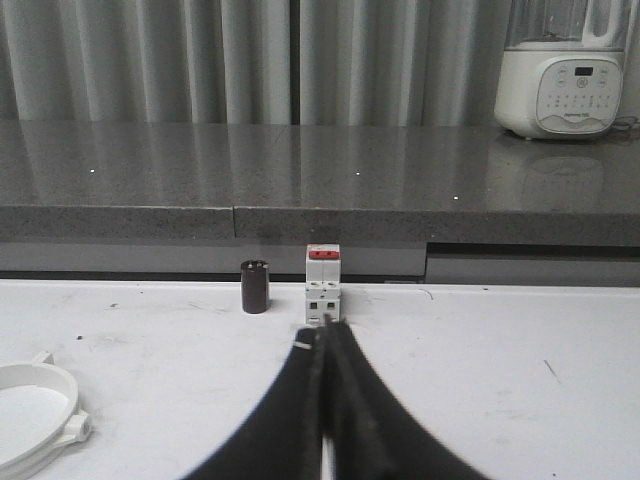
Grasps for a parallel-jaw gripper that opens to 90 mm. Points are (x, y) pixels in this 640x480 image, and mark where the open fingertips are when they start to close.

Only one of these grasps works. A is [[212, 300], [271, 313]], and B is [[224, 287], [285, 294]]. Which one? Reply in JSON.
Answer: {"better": "B", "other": "misses"}

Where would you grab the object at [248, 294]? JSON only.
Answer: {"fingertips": [[232, 292], [278, 289]]}

